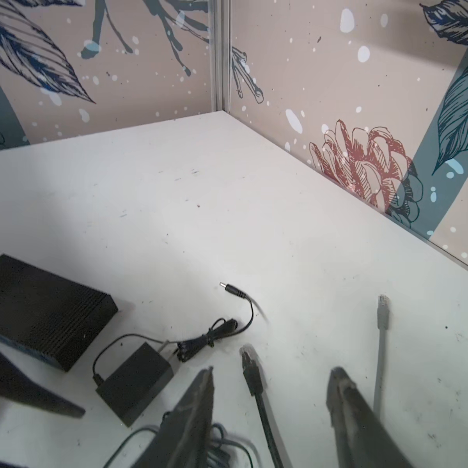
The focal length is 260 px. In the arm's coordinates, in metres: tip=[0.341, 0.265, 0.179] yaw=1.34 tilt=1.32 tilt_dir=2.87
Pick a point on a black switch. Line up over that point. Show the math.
Black switch: pixel (37, 308)
Where the gripper would land: below the image
Error right in the image ≈ -0.203 m
Error up in the image ≈ 0.106 m
Image right, in the arm's axes = (cos(yaw), sin(yaw)) = (cos(1.34), sin(1.34)) = (0.229, 0.973)
Image up, in the arm's axes = (-sin(yaw), cos(yaw)) = (-0.973, 0.229)
Move = error right × image right + error up × image up = -0.203 × (0.229, 0.973) + 0.106 × (-0.973, 0.229) = (-0.150, -0.173) m
Target = tip + move = (0.341, 0.265) + (-0.150, -0.173) = (0.191, 0.092) m
Length of the move = √((-0.150)² + (-0.173)²) = 0.229 m
Lined up before the move (within 0.02 m)? 0.229 ≥ 0.02, so no
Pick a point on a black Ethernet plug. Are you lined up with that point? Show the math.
Black Ethernet plug: pixel (249, 361)
Where the gripper would land: below the image
Error right in the image ≈ 0.004 m
Error up in the image ≈ 0.077 m
Image right, in the arm's axes = (cos(yaw), sin(yaw)) = (cos(1.34), sin(1.34)) = (0.229, 0.973)
Image up, in the arm's axes = (-sin(yaw), cos(yaw)) = (-0.973, 0.229)
Move = error right × image right + error up × image up = 0.004 × (0.229, 0.973) + 0.077 × (-0.973, 0.229) = (-0.074, 0.022) m
Target = tip + move = (0.341, 0.265) + (-0.074, 0.022) = (0.267, 0.287) m
Length of the move = √((-0.074)² + 0.022²) = 0.077 m
Lined up (within 0.02 m)? 0.077 ≥ 0.02, so no
